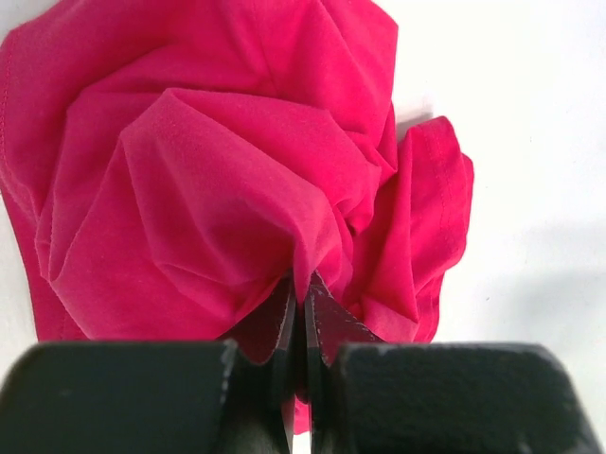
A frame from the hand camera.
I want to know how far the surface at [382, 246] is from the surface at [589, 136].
22.3 centimeters
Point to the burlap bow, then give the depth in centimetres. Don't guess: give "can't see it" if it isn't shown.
can't see it
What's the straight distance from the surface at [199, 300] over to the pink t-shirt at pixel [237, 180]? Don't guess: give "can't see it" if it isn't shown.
6.3 centimeters
